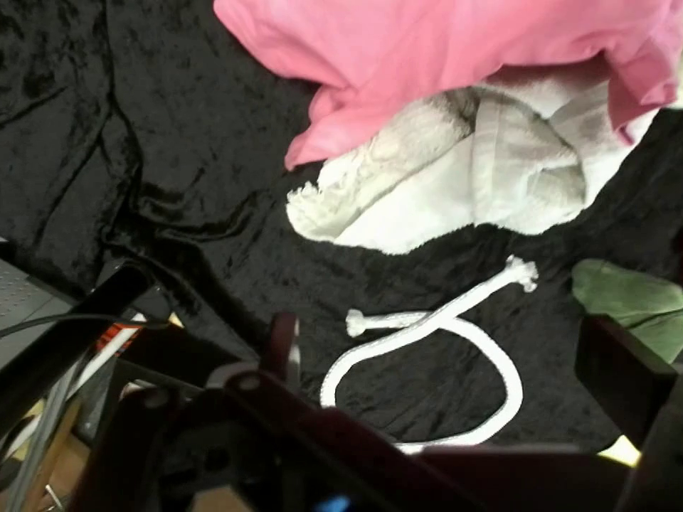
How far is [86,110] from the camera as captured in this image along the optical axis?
0.418 metres

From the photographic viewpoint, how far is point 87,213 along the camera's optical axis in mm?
456

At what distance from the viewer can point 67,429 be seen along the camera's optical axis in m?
1.564

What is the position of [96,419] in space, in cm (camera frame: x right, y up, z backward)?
(-77.9, -52.0, -165.6)

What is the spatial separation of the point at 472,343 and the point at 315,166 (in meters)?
0.215

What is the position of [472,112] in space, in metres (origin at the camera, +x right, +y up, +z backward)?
(0.084, 0.093, -0.337)

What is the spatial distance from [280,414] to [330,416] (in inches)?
0.45

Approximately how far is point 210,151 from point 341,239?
0.466ft

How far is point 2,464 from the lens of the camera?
157.1 cm

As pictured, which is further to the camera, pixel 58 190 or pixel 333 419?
pixel 58 190

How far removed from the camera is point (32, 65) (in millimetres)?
410

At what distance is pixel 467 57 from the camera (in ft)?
0.943

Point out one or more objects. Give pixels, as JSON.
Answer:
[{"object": "looped white rope", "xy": [514, 384]}]

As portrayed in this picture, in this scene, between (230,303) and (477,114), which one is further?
(230,303)

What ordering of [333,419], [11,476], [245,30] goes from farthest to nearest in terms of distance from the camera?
[11,476] → [245,30] → [333,419]

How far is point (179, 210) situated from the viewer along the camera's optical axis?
450mm

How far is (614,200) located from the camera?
1.398 feet

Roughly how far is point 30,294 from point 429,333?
3.919 feet
